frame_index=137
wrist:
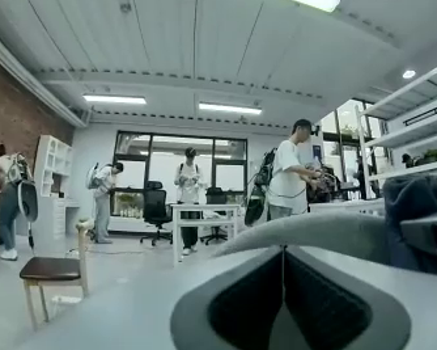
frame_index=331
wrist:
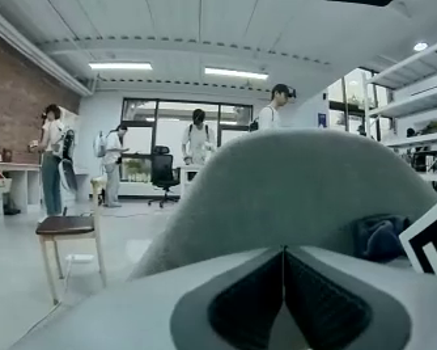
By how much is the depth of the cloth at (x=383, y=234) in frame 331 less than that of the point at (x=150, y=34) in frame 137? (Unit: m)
2.19 m
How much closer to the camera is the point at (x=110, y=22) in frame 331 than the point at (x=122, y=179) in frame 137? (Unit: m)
2.58 m
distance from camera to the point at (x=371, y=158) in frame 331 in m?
about 0.20 m
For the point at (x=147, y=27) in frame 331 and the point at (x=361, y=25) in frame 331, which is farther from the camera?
the point at (x=147, y=27) in frame 331
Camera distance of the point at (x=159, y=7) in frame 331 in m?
about 2.24 m
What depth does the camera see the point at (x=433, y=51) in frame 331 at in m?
about 0.87 m
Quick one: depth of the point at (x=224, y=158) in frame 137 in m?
about 5.30 m
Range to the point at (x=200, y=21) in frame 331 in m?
about 2.51 m
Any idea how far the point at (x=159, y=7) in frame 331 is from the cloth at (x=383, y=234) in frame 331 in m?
about 3.32 m
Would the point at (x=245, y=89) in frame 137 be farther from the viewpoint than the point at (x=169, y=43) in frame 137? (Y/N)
Y
